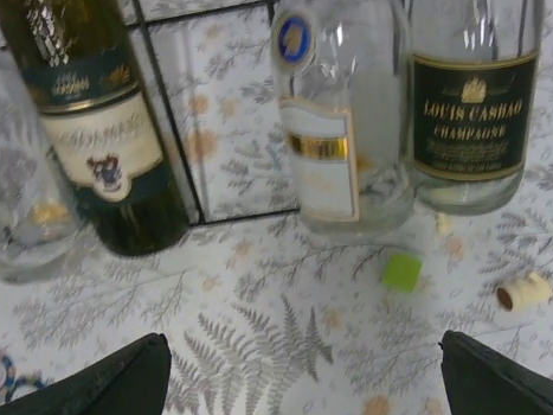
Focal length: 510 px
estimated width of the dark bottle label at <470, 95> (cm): 7.2
